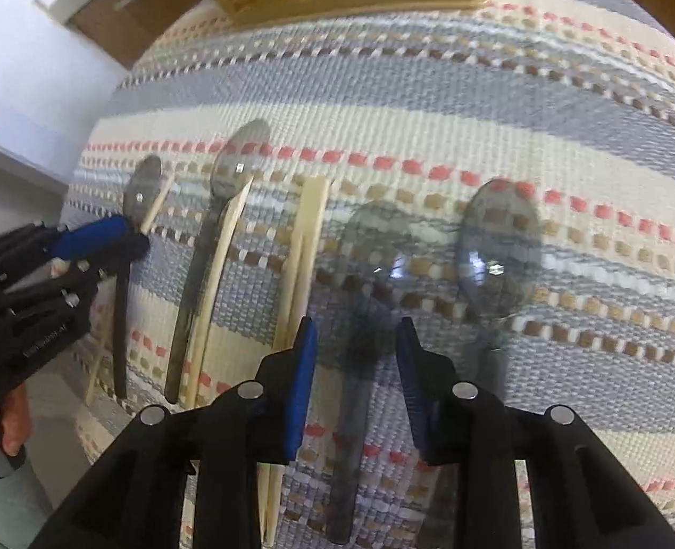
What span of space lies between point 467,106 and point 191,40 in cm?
23.9

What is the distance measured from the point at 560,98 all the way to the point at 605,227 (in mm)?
68

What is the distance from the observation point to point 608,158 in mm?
108

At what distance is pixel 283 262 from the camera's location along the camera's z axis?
152 mm

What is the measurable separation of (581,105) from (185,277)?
232 mm

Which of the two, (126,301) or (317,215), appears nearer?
(317,215)

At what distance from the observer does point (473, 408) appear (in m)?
0.074

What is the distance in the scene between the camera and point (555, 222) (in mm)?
116

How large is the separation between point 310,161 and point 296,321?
77mm

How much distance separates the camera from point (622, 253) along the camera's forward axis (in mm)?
104

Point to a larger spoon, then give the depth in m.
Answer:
(503, 235), 0.123 m

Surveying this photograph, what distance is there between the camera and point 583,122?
0.113 m

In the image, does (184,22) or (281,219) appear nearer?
(281,219)

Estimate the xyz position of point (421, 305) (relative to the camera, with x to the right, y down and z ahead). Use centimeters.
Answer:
(3.4, 1.3, 13.1)

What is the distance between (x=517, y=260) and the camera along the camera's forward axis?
4.74 inches

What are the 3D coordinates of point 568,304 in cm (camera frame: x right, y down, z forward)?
(9.6, 1.4, 11.2)

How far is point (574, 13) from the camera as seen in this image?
0.113 metres

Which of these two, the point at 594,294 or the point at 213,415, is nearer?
the point at 213,415
